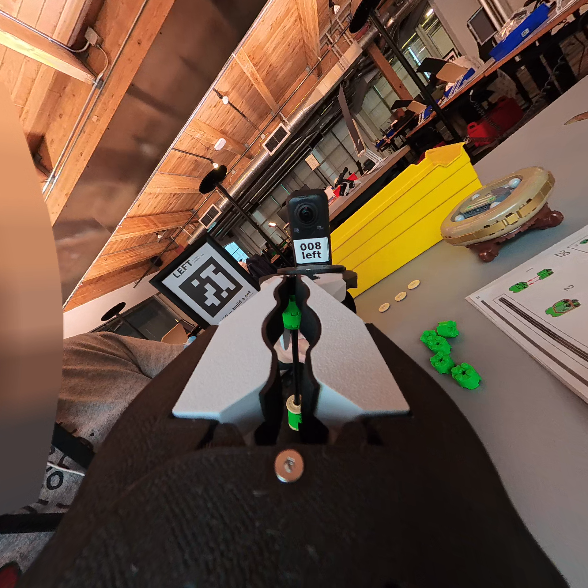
Point column 197, row 39 and point column 467, row 212: which of them is farther from the lens?
Answer: Point column 197, row 39.
If I drew a straight line from point column 85, row 104 to point column 197, row 39, how long would it be?
Answer: 1.31m.
which one closer to camera, point column 375, row 4 or point column 505, row 178?
Answer: Point column 505, row 178.
How far into the scene is point column 85, row 104, counting from the camera?
Answer: 2.47m.
